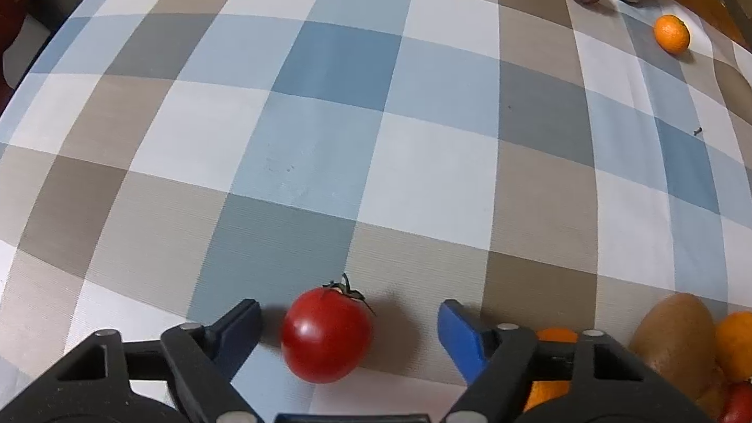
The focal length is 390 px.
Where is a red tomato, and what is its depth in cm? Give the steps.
Location: (328, 329)
Edge pixels: (283, 355), (370, 311)
Size in pixels = sqrt((370 - 283)^2 + (355 - 311)^2) = 97 px
Actual size: about 3.7 cm
Depth = focal length * actual size / size in pixels = 390 * 3.7 / 97 = 14.9 cm
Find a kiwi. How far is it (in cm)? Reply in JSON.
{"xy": [674, 338], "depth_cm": 12.2}
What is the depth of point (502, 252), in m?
0.18
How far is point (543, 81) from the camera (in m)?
0.22
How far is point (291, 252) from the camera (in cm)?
17.7
